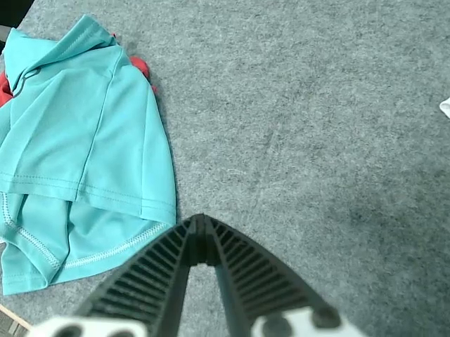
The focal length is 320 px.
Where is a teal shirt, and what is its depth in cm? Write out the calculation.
Position in the image: (78, 155)
Opposite edges: (78, 20), (91, 275)
Span in the image = sqrt((91 - 78)^2 + (275 - 20)^2) = 255 px
True span ≈ 23.6 cm
Depth = focal length * true span / span in the image = 320 * 23.6 / 255 = 29.6 cm
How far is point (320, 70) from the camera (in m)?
0.29
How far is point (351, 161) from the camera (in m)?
0.26
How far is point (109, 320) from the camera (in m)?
0.08
